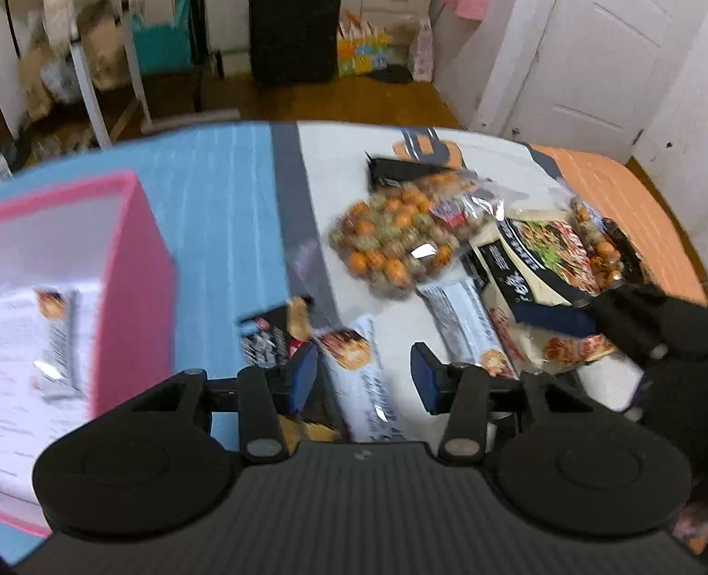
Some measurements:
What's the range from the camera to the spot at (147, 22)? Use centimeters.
94.6 cm

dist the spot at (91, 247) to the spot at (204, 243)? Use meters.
0.102 m

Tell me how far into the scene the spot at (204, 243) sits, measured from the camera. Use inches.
10.7 in

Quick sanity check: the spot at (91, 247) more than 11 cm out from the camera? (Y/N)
Y

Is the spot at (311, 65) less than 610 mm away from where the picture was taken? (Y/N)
N

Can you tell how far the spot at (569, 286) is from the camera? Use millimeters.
220 mm

